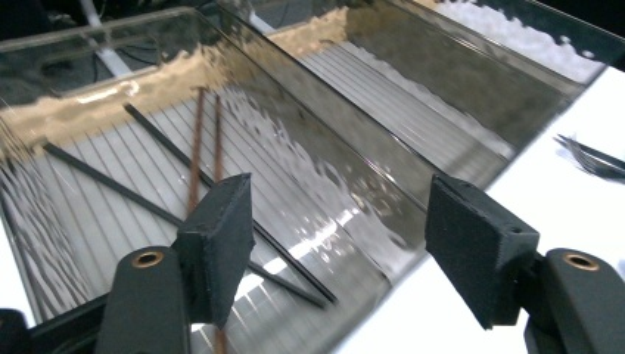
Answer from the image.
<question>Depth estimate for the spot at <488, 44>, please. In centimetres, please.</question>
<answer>28.8 cm</answer>
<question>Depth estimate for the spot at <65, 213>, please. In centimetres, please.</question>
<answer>21.7 cm</answer>
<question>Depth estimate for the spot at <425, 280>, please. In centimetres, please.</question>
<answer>22.0 cm</answer>
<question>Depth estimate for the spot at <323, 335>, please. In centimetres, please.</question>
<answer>19.0 cm</answer>
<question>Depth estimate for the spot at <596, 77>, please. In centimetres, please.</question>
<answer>28.3 cm</answer>
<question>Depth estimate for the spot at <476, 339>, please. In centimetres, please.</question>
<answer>20.0 cm</answer>
